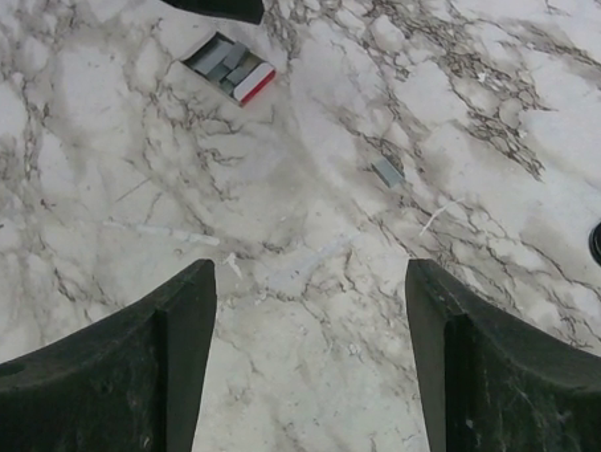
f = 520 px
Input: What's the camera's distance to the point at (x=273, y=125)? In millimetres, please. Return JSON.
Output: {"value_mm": 387}
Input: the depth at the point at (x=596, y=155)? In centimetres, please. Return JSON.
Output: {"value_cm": 33.1}
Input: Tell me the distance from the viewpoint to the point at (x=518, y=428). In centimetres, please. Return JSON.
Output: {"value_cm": 6.5}
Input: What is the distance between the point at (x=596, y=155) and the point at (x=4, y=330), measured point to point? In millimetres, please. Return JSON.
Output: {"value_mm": 411}
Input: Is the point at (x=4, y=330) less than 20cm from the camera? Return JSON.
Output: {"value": false}
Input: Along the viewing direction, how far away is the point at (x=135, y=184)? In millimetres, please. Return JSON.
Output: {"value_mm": 389}
